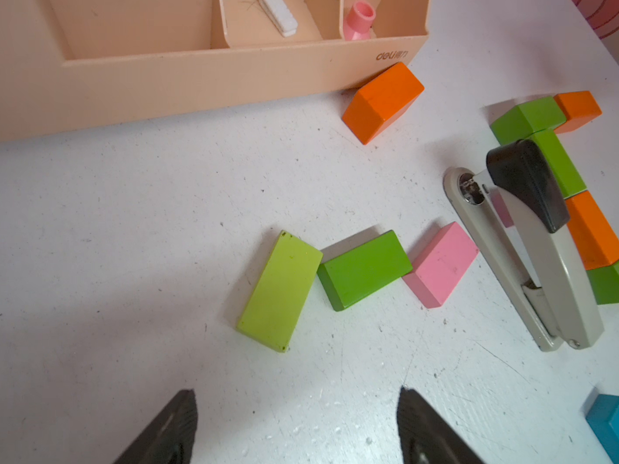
The span of the orange block at (382, 101) from edge to edge is 3.2cm.
In real life, the orange block at (382, 101) is about 6.2cm long.
The green brick at (352, 275) has a depth from the camera of 17.9cm.
Taking depth into account, the green brick at (352, 275) and the pink brick at (443, 262) are 7.1cm apart.
